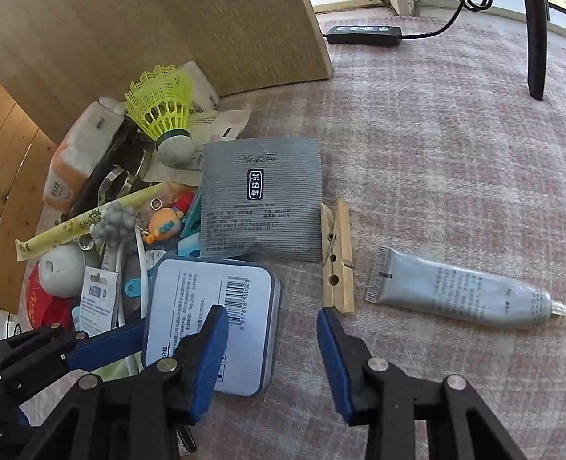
- For this image, determine the depth of the spot at pixel (64, 357).
[A] 66 mm
[B] 43 mm
[C] 157 mm
[D] 102 mm
- D
- Camera-to-spot at pixel (161, 240) range?
[A] 251 mm
[B] 173 mm
[C] 364 mm
[D] 527 mm
- B
- Which is further off, the spot at pixel (439, 367) or the spot at pixel (305, 187)?
[A] the spot at pixel (305, 187)
[B] the spot at pixel (439, 367)
- A
- Tell which is farther away: the spot at pixel (129, 139) or the spot at pixel (472, 244).
[A] the spot at pixel (129, 139)
[B] the spot at pixel (472, 244)
- A
